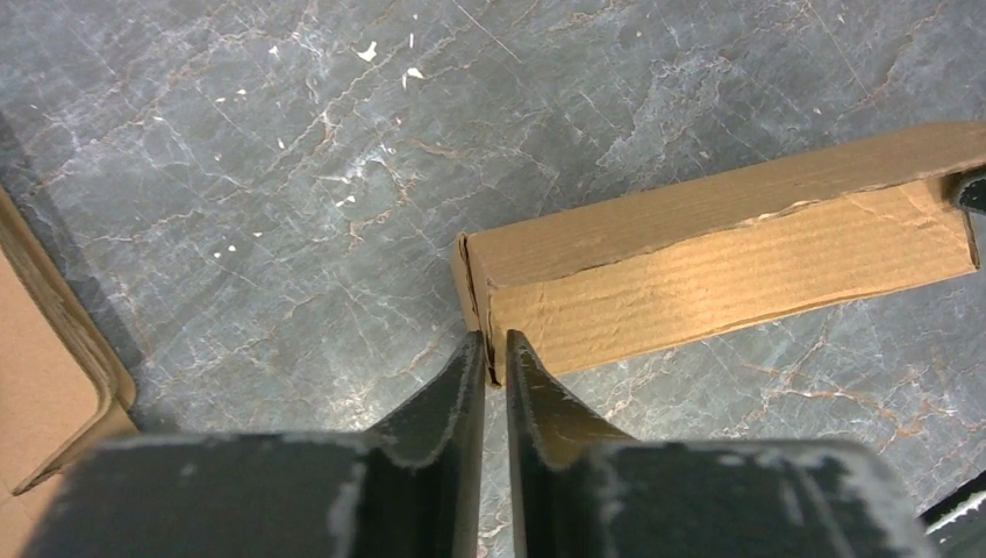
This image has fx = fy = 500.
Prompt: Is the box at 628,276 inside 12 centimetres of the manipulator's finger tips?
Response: Yes

